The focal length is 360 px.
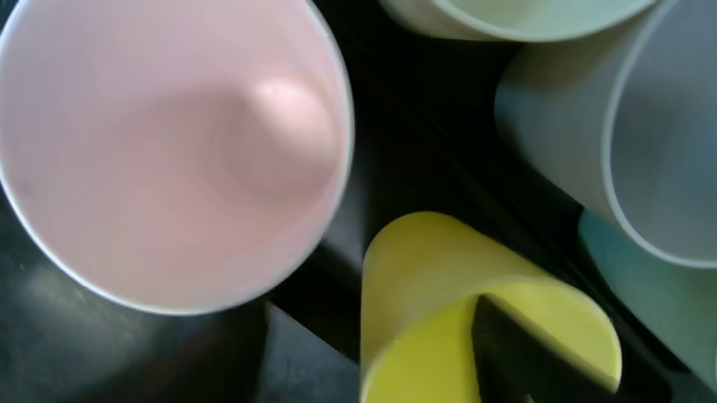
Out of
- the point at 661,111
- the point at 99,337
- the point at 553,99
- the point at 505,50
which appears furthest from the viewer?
the point at 99,337

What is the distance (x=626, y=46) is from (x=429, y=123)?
9.2 centimetres

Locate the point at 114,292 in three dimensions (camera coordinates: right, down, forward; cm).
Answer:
(-5.5, 2.1, 8.4)

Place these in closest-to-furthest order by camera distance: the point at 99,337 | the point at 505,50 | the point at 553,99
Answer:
1. the point at 553,99
2. the point at 505,50
3. the point at 99,337

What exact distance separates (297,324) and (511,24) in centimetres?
16.4

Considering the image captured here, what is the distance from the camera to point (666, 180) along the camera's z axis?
0.391 ft

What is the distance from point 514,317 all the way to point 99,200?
0.367 feet

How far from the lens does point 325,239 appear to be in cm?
17.5

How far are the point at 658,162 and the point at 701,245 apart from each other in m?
0.05

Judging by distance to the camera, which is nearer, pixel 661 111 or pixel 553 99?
pixel 553 99

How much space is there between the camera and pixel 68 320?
0.592 ft

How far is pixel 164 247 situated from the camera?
0.10 meters

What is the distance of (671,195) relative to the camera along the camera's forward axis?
11.3 cm

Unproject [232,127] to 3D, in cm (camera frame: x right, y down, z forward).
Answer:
(-4.7, -3.0, 14.6)

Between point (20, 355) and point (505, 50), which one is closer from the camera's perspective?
point (505, 50)

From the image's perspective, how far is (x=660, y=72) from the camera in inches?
5.18

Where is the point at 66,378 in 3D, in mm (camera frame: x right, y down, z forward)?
(-149, 93, 189)

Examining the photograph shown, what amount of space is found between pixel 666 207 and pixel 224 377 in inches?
5.28

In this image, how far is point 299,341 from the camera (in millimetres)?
193

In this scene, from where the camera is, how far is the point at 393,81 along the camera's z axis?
0.16 metres

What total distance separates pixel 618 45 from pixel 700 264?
0.181 ft

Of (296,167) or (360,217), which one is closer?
(296,167)

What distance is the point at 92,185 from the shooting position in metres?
0.09
